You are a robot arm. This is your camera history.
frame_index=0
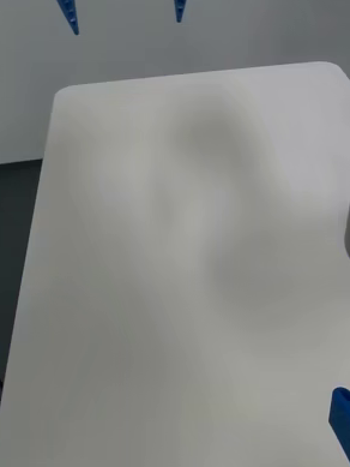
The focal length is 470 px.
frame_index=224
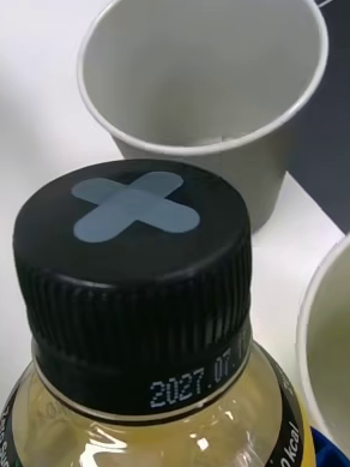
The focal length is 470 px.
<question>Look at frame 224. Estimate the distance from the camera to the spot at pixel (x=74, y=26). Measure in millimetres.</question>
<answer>782</answer>
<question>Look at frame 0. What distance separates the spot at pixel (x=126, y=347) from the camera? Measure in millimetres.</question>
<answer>537</answer>
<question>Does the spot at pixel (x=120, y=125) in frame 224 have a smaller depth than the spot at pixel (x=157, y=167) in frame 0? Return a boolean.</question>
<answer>true</answer>
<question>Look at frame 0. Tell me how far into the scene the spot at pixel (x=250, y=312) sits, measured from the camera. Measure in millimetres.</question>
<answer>570</answer>
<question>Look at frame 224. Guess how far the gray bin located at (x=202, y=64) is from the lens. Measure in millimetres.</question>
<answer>541</answer>
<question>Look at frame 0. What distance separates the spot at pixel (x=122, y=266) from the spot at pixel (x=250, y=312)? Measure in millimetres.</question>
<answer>180</answer>
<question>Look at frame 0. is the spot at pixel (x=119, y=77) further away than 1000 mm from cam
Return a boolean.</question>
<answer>true</answer>
